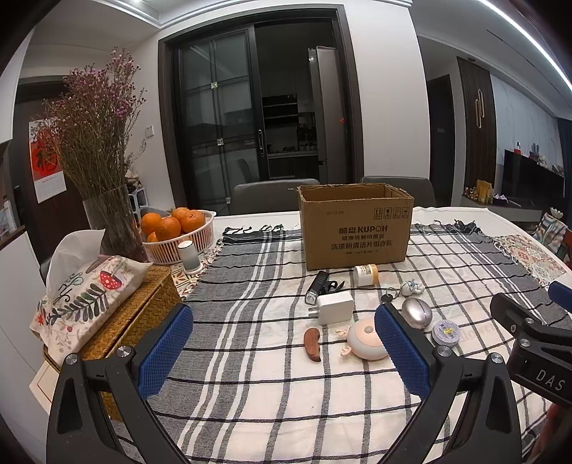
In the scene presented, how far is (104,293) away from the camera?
219 mm

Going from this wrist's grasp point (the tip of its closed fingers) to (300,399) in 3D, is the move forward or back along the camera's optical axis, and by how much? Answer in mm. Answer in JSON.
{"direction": "forward", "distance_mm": 84}

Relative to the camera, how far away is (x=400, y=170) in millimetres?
1465

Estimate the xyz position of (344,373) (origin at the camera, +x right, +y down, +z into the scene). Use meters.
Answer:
(0.079, 0.170, 0.240)

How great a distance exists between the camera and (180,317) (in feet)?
0.315

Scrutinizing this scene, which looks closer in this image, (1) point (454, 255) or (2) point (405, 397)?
(2) point (405, 397)

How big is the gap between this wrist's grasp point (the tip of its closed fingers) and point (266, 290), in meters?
0.295

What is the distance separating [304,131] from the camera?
11.161 ft

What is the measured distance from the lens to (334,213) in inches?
15.70

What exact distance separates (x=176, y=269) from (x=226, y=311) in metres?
0.235

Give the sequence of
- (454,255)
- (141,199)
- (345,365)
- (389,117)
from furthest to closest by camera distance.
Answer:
(141,199) → (389,117) → (454,255) → (345,365)

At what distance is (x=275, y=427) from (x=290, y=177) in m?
3.508

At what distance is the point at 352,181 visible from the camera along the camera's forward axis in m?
1.601

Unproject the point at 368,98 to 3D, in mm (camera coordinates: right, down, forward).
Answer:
(613, -1045, 1252)

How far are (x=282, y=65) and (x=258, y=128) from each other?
2.356 m

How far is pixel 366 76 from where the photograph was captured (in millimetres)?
1175

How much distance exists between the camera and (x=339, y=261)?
0.445 m

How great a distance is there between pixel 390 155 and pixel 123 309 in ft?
5.720

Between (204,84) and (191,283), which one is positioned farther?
(204,84)

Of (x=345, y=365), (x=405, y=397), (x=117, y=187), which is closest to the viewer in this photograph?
(x=405, y=397)

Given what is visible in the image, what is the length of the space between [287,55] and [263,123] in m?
2.450

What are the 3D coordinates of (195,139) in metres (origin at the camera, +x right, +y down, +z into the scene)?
(-0.741, -0.866, 1.594)

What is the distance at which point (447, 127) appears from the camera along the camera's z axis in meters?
2.191

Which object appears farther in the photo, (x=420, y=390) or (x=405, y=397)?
(x=405, y=397)

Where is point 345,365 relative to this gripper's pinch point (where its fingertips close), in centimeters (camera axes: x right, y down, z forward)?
(8.3, 12.9, 12.1)

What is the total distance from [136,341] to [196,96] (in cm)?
187.1

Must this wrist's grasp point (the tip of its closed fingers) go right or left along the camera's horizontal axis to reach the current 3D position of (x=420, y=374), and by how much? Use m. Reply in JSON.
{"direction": "right", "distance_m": 0.050}
